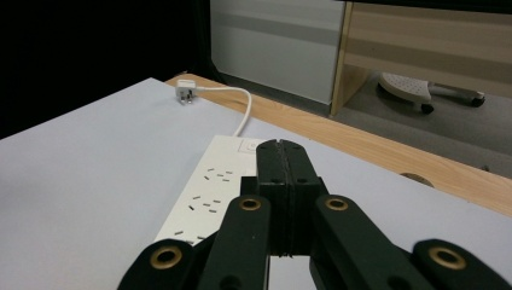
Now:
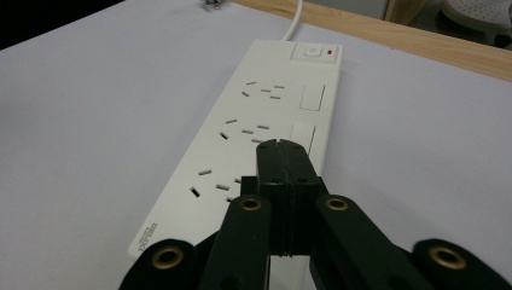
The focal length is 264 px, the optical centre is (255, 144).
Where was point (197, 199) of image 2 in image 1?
hidden
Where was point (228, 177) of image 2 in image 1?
[194, 236]
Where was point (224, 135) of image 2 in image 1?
[191, 207]
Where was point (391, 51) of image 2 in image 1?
[309, 141]
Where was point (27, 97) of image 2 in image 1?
[39, 176]
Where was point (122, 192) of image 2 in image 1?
[120, 249]
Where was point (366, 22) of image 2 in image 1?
[298, 114]
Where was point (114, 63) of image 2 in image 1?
[109, 148]
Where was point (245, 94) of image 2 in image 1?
[206, 178]
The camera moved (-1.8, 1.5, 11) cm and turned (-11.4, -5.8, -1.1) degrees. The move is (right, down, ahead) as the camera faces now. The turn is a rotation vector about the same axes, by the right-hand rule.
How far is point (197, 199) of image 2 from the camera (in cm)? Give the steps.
In image 1: hidden, so can't triangulate
Estimated depth ≈ 14.4 cm
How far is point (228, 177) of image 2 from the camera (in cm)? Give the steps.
In image 1: (194, 236)
Lens distortion: small
Corrected for the turn = (194, 236) rotated by (11.4, 5.8, 1.1) degrees = (223, 178)
Disparity in x = 223 − 228 = -5 px, too small to triangulate
Estimated depth ≈ 15.2 cm
